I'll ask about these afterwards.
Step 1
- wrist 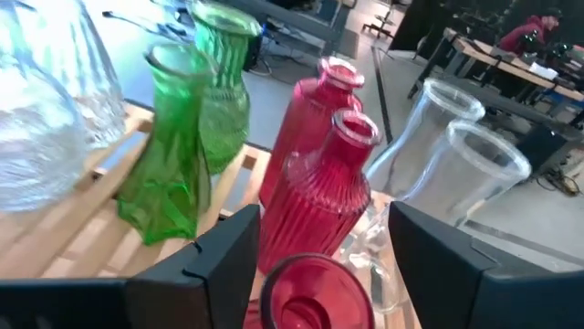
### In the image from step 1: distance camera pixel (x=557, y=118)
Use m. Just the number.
3.10

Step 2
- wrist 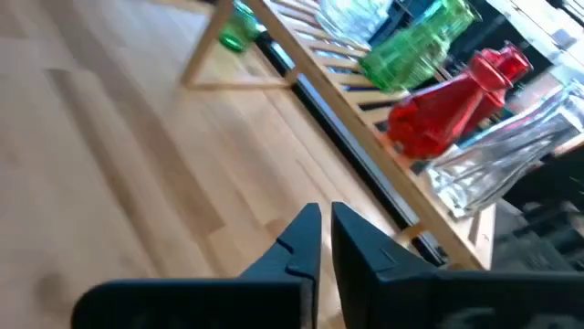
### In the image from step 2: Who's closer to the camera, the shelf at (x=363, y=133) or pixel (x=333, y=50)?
shelf at (x=363, y=133)

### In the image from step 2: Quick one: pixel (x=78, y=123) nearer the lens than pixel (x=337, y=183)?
yes

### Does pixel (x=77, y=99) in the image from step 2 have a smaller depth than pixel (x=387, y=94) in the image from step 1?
yes

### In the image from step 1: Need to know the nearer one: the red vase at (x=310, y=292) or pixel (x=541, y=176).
red vase at (x=310, y=292)

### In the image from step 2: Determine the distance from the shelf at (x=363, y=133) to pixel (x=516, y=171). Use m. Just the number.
0.13

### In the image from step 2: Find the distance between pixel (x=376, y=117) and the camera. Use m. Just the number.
0.31

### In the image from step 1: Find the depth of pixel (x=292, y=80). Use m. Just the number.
3.03

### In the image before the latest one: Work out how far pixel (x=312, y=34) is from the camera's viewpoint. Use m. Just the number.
2.83

